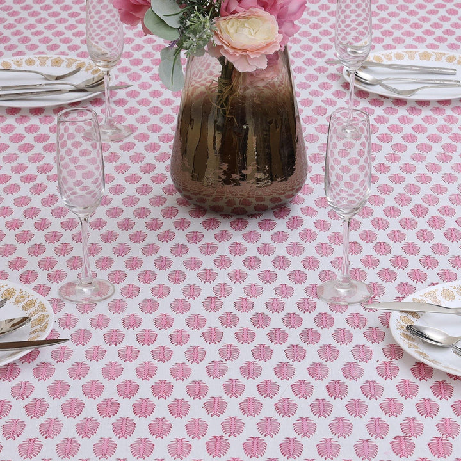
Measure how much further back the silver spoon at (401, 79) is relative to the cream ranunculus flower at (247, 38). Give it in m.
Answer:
~0.51 metres
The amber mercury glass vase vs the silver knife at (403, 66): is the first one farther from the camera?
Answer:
nope
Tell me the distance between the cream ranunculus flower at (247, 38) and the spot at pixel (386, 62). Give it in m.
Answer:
~0.61 metres
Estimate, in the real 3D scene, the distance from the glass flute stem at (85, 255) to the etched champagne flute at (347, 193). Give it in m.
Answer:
~0.31 metres
